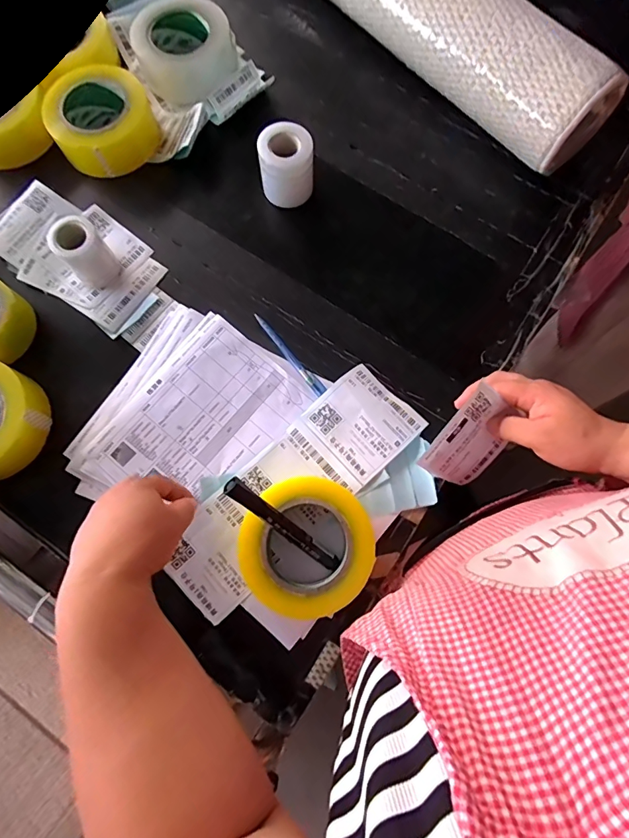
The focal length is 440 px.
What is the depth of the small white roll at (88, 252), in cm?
49.0
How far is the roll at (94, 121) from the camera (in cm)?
54.7
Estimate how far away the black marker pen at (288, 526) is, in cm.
40.0
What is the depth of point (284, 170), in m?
0.49
